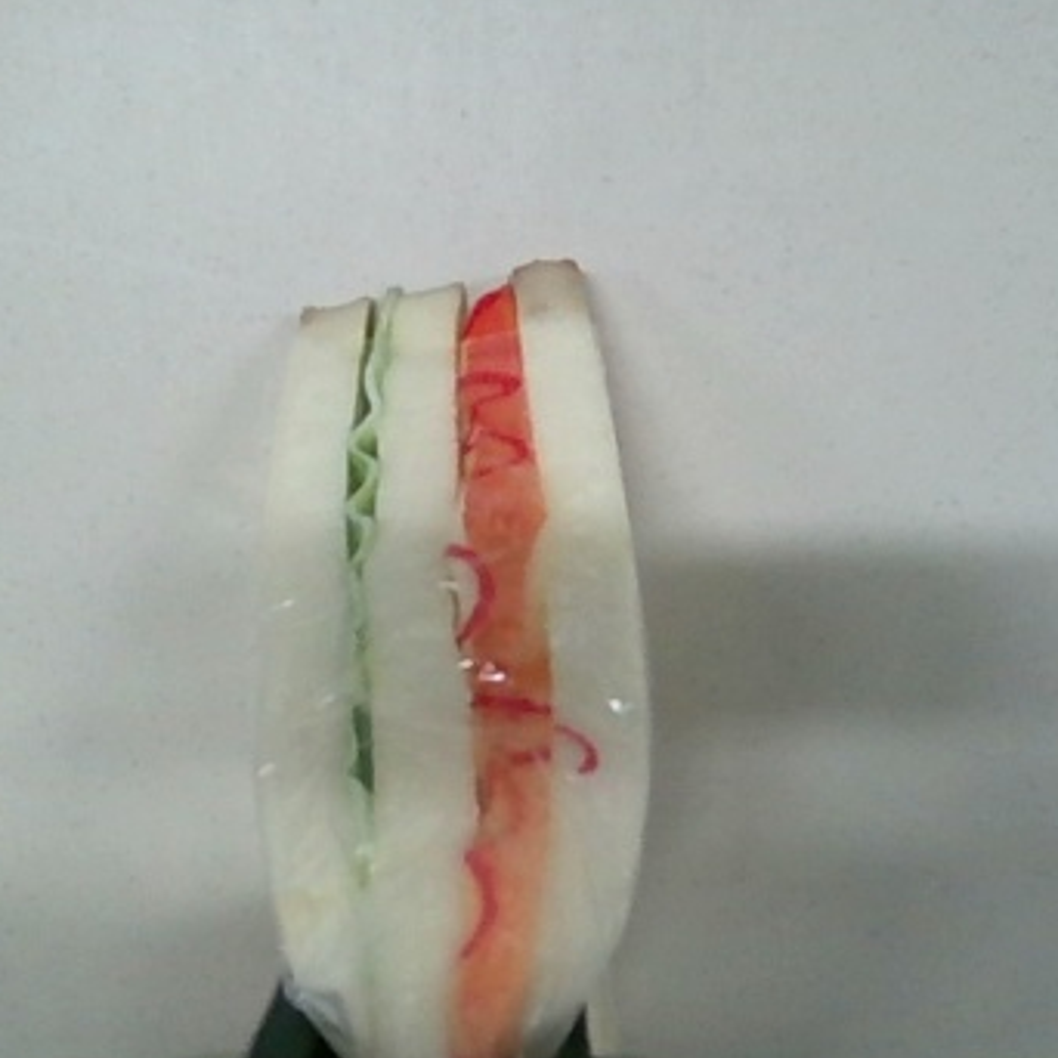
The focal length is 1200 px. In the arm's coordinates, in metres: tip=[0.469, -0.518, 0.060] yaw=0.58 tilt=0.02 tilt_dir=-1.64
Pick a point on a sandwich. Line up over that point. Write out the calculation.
Sandwich: at (465, 638)
Going straight down, the gripper lands at: (442, 1003)
Offset right in the image ≈ 0.005 m
Offset up in the image ≈ 0.053 m
Image right, in the arm's axes = (cos(yaw), sin(yaw)) = (cos(0.58), sin(0.58)) = (0.836, 0.548)
Image up, in the arm's axes = (-sin(yaw), cos(yaw)) = (-0.548, 0.836)
Move = offset right × image right + offset up × image up = 0.005 × (0.836, 0.548) + 0.053 × (-0.548, 0.836) = (-0.025, 0.047) m
New position = tip + move = (0.469, -0.518) + (-0.025, 0.047) = (0.444, -0.471) m
Length of the move = √((-0.025)² + 0.047²) = 0.053 m
Already lined up (within 0.02 m)? 0.053 ≥ 0.02, so no
